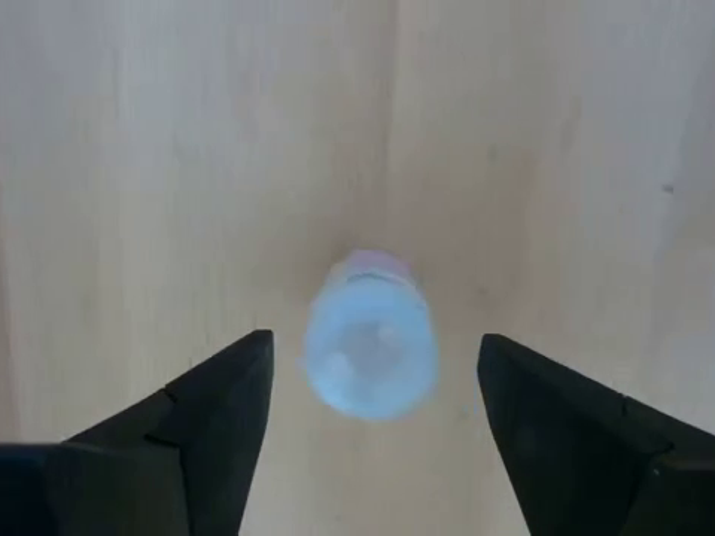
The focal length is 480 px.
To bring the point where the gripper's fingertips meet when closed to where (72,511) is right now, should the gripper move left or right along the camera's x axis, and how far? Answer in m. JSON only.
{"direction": "left", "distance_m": 0.027}

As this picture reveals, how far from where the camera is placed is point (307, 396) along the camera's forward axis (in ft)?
0.59

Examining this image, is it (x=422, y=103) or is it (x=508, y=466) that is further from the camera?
(x=422, y=103)

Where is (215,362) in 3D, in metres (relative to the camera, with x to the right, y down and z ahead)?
(-0.026, 0.017, 0.086)

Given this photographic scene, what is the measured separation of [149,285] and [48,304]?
4.1cm

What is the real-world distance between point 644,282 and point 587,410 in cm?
12.2

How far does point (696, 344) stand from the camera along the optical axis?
0.17m

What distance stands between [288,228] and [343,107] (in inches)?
1.76

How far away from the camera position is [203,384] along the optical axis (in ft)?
0.25

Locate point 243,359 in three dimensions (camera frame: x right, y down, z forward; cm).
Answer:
(-2.1, 1.7, 8.7)

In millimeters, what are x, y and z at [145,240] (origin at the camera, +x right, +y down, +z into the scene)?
(-77, -10, 171)

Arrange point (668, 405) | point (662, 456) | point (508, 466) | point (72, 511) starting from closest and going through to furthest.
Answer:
point (72, 511), point (662, 456), point (508, 466), point (668, 405)

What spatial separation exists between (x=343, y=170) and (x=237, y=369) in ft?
0.32

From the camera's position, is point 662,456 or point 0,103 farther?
point 0,103

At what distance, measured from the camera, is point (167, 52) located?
15.8 cm

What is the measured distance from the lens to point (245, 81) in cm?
16.0

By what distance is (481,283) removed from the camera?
17.1cm

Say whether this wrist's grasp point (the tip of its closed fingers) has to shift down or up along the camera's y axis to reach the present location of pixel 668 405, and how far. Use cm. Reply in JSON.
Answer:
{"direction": "down", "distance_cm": 3.0}

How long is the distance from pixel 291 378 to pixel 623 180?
0.13 meters

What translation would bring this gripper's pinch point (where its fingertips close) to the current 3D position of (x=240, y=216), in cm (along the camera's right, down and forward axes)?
(-4.6, -3.8, 5.9)

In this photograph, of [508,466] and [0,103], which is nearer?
[508,466]

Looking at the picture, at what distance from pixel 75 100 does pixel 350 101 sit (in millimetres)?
95

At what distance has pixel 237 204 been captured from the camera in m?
0.17

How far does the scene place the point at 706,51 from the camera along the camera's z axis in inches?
6.13

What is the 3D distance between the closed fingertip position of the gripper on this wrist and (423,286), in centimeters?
6.6

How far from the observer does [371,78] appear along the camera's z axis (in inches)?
6.26

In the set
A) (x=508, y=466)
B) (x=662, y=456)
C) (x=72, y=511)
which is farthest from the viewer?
(x=508, y=466)
